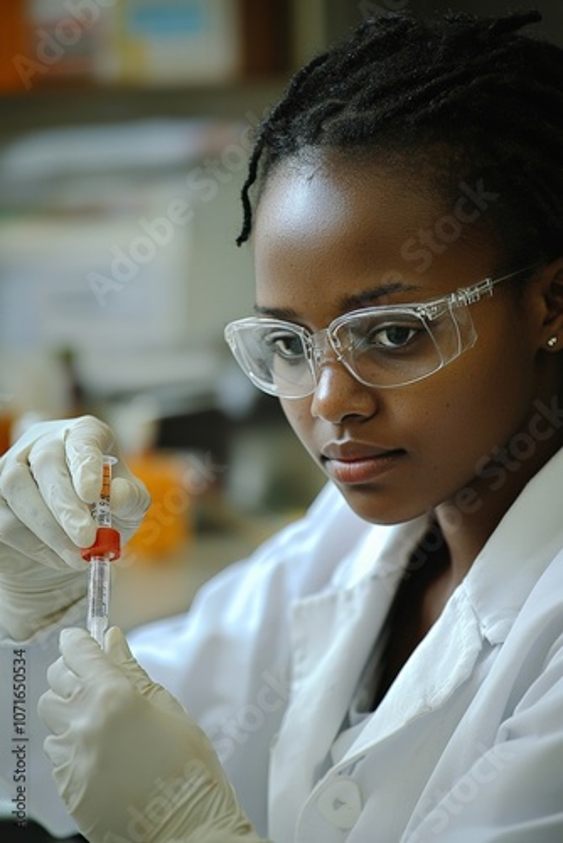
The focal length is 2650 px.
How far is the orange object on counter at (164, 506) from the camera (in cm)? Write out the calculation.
Edge pixels: (158, 452), (155, 561)
Actual size ≈ 7.4 cm
Apparent size = √((158 - 155)² + (561 - 452)²) = 109 px
Distance from the camera = focal length × actual size / apparent size = 2650 × 7.4 / 109 = 179.9 cm
